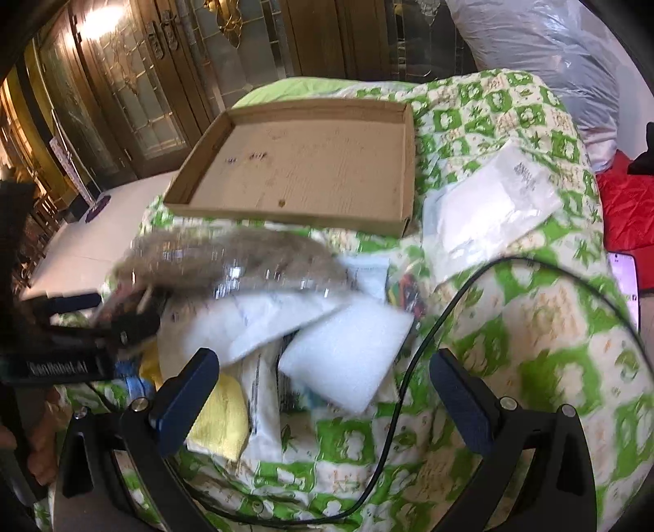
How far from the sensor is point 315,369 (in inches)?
5.95

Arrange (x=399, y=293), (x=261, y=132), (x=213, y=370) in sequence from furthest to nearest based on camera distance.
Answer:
1. (x=261, y=132)
2. (x=399, y=293)
3. (x=213, y=370)

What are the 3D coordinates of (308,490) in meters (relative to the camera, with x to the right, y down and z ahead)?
(-0.012, 0.153, 0.132)

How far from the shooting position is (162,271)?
0.153m

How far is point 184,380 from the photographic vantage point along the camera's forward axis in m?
0.074

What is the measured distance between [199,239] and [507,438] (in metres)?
0.220

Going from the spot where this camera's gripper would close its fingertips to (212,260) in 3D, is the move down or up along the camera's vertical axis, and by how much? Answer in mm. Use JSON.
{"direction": "up", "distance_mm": 48}

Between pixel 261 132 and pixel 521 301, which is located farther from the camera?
pixel 261 132

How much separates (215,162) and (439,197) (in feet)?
1.028

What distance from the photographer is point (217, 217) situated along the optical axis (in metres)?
0.273

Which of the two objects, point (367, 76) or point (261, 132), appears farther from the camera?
point (367, 76)

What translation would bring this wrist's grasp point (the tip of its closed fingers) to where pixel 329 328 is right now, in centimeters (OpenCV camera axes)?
(0.2, -0.2, 3.6)

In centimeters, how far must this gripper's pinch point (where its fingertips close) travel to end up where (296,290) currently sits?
5.5

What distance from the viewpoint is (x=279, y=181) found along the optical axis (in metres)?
0.291

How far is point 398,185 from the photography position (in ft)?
0.876

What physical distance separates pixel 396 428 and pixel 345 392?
0.061 m

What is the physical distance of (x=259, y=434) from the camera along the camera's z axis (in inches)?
5.10

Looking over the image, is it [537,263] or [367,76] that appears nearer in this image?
[537,263]

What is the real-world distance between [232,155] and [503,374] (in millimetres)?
399

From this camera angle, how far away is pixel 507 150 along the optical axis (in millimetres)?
172

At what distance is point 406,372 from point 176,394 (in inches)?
6.21

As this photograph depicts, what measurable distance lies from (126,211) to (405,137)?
5.710ft

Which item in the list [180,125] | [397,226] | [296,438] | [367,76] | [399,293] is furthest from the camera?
[180,125]

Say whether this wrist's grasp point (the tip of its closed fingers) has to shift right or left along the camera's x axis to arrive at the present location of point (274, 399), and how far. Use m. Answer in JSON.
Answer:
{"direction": "left", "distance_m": 0.034}

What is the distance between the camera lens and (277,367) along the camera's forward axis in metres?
0.171

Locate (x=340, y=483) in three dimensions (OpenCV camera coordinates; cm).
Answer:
(1.1, 14.8, 13.5)

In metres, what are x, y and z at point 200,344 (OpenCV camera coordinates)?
(-0.078, 0.042, 0.139)
